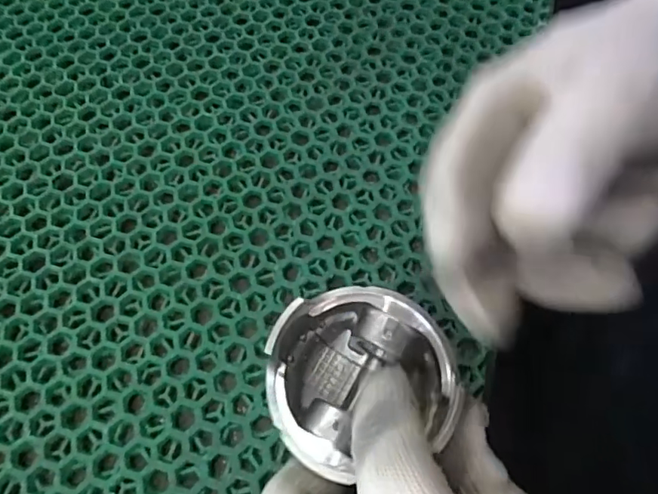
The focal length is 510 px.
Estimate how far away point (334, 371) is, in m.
0.163
